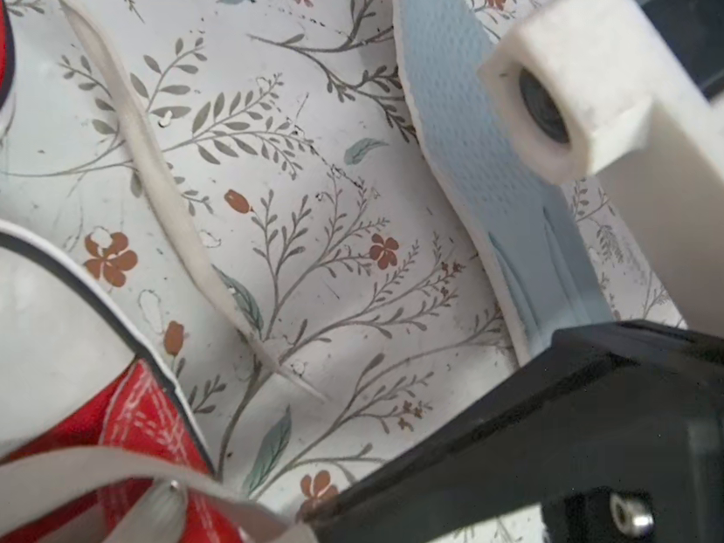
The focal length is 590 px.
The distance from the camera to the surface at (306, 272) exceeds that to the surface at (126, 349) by 7.7 centimeters.
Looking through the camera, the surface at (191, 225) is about 17.6 centimeters away.
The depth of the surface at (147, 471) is 11.2 centimeters.
